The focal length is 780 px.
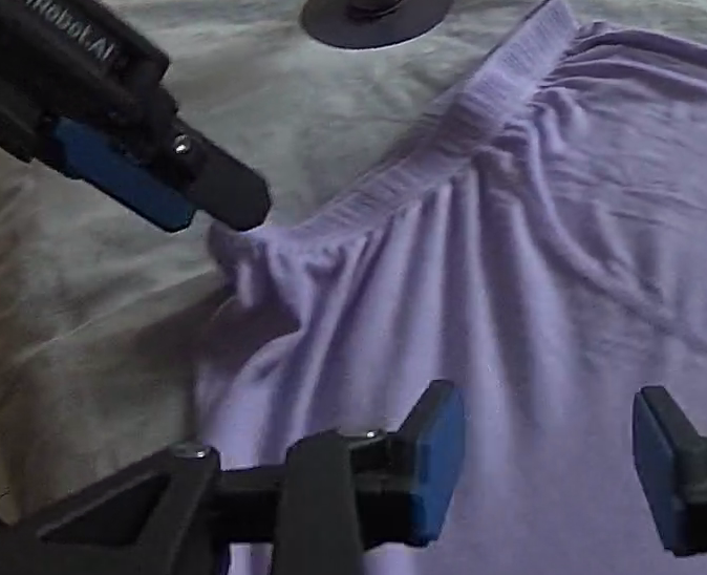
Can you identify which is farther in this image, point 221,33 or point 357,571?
point 221,33

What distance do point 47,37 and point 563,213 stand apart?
187 mm

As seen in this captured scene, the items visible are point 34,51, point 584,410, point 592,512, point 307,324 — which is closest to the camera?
point 34,51

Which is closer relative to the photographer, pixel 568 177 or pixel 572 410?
pixel 572 410

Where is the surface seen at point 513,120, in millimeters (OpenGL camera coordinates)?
(64, 68, -309)

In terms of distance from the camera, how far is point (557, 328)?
0.240 metres

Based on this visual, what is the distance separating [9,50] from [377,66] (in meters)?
0.230

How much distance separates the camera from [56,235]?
12.63 inches

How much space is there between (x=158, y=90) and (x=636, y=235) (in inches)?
6.63

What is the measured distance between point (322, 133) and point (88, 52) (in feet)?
0.560

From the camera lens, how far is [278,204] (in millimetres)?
314

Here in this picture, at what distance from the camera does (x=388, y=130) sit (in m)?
0.334

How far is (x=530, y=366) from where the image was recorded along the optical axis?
0.232 metres

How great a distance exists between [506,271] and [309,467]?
0.177m

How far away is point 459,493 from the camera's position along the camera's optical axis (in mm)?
209

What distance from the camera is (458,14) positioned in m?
0.400

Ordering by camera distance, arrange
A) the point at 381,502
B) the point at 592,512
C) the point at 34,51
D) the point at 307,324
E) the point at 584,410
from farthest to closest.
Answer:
the point at 307,324, the point at 584,410, the point at 592,512, the point at 34,51, the point at 381,502

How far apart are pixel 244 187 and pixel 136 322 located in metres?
0.072

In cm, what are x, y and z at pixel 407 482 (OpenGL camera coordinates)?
(0.6, -2.5, -10.0)

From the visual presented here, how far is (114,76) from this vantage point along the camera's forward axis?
0.611 feet

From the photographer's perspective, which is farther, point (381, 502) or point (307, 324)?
point (307, 324)

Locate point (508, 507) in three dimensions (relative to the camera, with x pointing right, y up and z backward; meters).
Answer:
(0.040, -0.060, -0.203)

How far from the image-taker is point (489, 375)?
0.234 m
